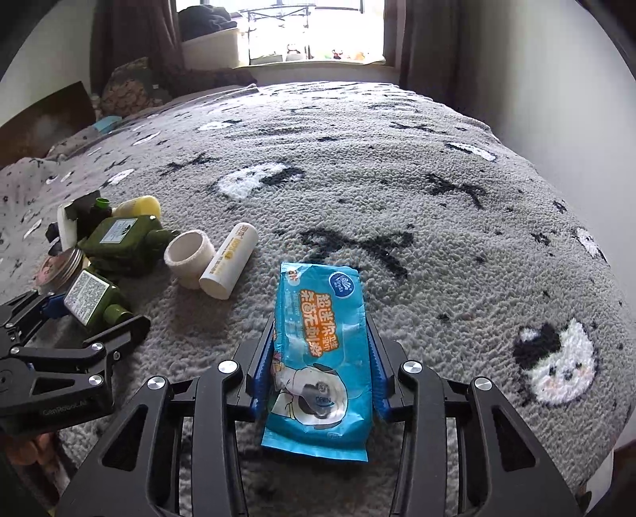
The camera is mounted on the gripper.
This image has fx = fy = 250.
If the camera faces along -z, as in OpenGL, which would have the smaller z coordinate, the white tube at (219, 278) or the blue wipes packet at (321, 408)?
the white tube

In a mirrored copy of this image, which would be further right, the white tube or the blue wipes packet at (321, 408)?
the white tube

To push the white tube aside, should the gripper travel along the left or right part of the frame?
left

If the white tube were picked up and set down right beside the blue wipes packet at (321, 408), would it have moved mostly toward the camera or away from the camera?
toward the camera

